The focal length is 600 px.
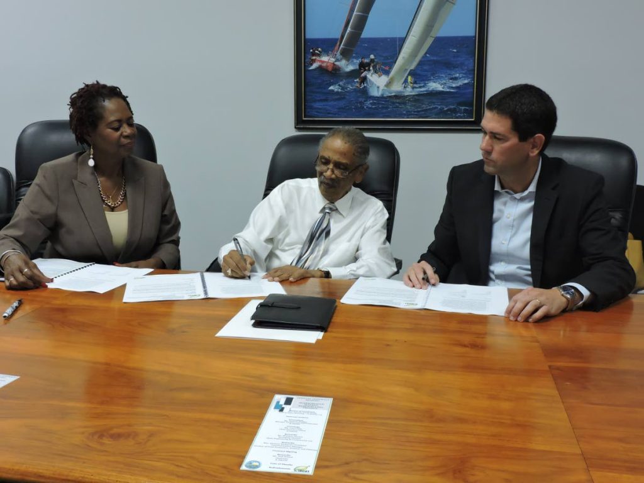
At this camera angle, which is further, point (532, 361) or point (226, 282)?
point (226, 282)

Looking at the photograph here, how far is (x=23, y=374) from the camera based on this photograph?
1168 mm

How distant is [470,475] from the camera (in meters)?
0.84

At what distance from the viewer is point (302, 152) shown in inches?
97.3

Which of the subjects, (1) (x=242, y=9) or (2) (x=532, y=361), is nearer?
(2) (x=532, y=361)

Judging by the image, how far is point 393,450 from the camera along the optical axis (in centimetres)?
90

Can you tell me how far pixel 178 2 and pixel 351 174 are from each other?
156 centimetres

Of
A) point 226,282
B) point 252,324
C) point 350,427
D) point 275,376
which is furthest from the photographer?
point 226,282

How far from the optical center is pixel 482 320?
147cm

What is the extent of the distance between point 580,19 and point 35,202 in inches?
98.3

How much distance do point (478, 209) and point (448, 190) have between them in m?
0.15

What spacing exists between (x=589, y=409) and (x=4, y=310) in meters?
1.39

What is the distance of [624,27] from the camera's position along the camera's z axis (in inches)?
109

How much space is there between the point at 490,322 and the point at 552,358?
0.23 metres

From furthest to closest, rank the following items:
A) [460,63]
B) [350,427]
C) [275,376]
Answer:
[460,63] → [275,376] → [350,427]

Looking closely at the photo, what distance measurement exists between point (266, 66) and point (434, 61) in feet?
2.81

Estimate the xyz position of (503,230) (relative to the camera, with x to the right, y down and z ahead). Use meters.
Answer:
(0.61, -0.04, 2.01)

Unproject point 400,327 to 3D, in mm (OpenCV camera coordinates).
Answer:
(189, 207, 1426)

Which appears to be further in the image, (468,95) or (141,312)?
(468,95)

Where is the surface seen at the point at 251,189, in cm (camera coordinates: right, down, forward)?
(-39, -29, 328)

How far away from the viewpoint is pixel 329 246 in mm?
2365

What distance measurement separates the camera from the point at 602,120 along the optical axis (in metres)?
2.87

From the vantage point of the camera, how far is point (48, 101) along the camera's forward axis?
131 inches
